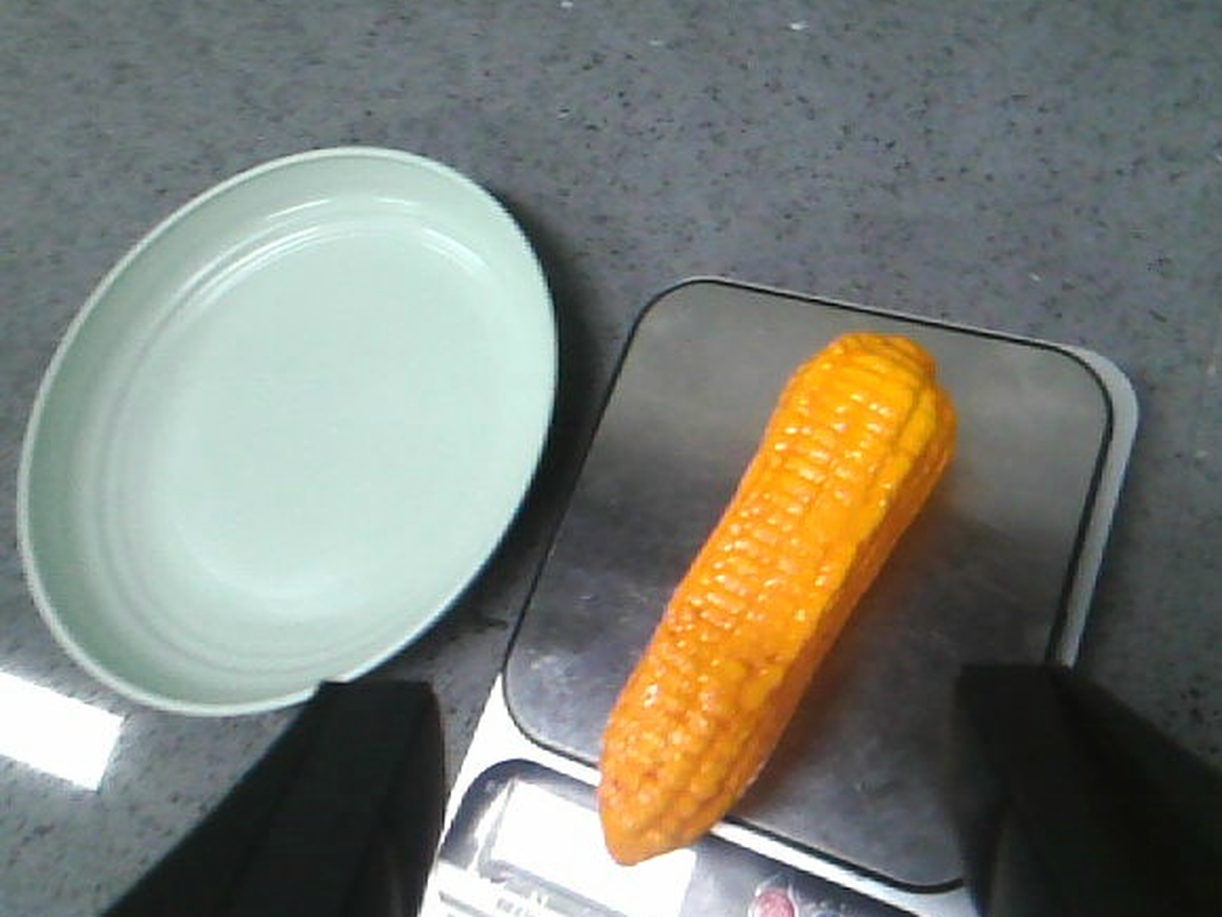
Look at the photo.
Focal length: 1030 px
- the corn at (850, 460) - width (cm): 3.8
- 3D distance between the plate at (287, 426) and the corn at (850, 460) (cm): 22.9
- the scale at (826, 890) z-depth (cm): 26.4
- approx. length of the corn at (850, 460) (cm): 14.2
